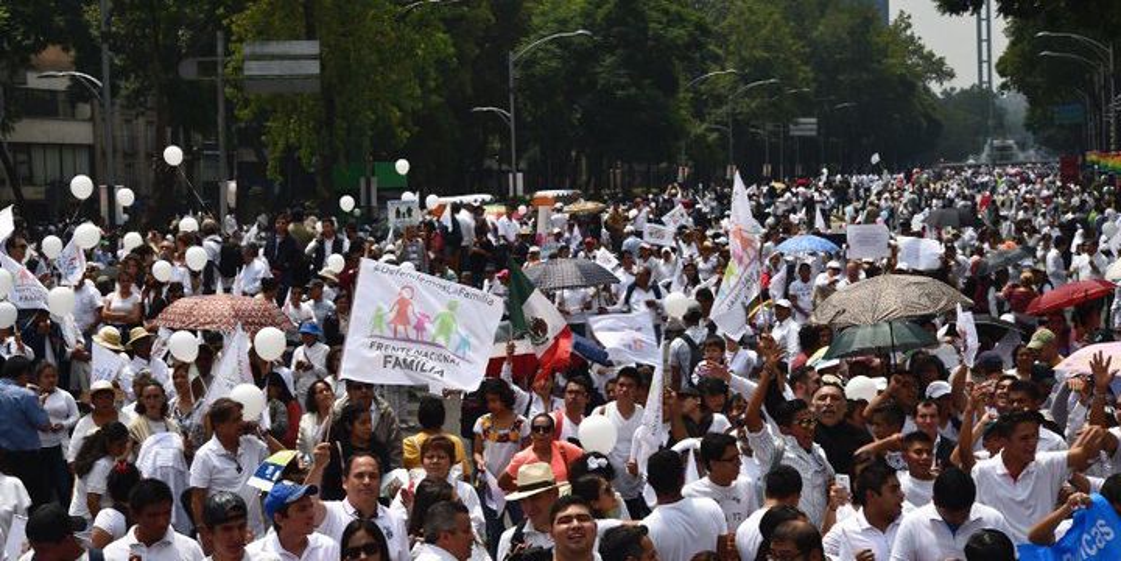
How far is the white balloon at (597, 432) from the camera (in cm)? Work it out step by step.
Edges: (597, 413), (597, 452)
Physical size ~ 17.6 cm
Apparent size = 452 - 413 = 39 px
Focal length ~ 2250 px
Depth = focal length * physical size / apparent size = 2250 * 17.6 / 39 = 1015.4 cm
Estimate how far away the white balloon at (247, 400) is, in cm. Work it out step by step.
Edges: (228, 397), (265, 397)
Physical size ~ 17.9 cm
Apparent size = 265 - 228 = 37 px
Depth = focal length * physical size / apparent size = 2250 * 17.9 / 37 = 1088.5 cm
